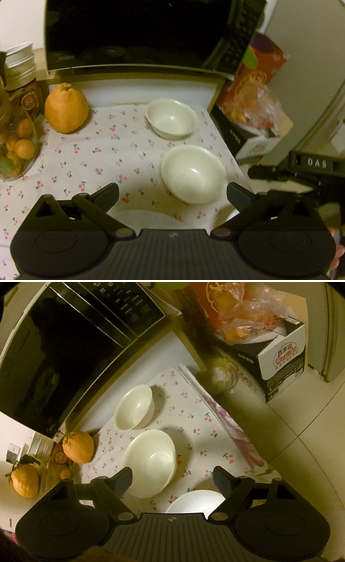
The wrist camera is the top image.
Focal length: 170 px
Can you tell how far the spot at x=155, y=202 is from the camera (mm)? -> 251 mm
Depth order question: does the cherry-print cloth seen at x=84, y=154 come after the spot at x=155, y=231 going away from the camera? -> yep
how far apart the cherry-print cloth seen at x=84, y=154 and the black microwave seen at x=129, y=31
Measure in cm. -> 23.3 cm
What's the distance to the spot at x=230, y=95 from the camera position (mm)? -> 622 mm
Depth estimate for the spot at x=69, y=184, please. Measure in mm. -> 227 mm
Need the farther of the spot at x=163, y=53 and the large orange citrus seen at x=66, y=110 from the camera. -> the spot at x=163, y=53
